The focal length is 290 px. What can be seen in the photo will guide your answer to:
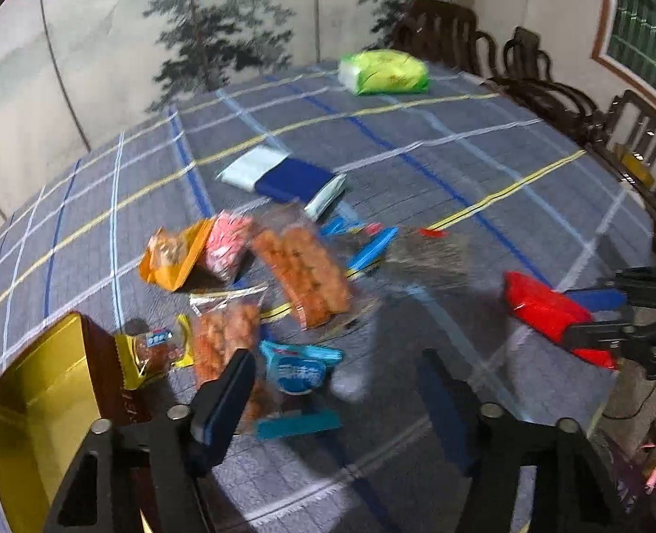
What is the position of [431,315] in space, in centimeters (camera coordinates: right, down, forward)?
(6.9, 3.3, 18.2)

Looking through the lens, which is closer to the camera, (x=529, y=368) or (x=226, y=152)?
(x=529, y=368)

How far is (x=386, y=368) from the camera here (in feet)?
0.53

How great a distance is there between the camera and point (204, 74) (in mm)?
796

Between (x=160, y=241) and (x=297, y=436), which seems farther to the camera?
(x=160, y=241)

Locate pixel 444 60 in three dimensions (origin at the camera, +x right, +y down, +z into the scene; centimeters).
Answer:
(58.7, -107.6, 112.3)

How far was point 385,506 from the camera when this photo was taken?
0.372 feet

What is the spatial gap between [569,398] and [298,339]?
0.20 metres

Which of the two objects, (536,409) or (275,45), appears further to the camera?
(275,45)

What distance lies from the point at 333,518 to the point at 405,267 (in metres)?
0.16

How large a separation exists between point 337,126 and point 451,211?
0.611ft

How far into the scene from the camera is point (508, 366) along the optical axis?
0.512 ft

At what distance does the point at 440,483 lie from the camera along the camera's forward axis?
118mm

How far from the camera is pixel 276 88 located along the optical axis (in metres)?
0.44

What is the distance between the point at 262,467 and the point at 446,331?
14.1cm

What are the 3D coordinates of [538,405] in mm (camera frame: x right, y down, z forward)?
(139, 91, 137)

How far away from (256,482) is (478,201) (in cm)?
29.0

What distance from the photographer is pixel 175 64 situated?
0.70 meters

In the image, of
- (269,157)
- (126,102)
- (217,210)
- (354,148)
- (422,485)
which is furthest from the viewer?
(126,102)

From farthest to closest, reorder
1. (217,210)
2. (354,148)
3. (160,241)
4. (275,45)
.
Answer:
(275,45) → (354,148) → (217,210) → (160,241)

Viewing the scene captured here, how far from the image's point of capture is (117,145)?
0.38 meters

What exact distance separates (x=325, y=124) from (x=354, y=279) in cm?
23.9

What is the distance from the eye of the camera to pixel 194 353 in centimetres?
15.4
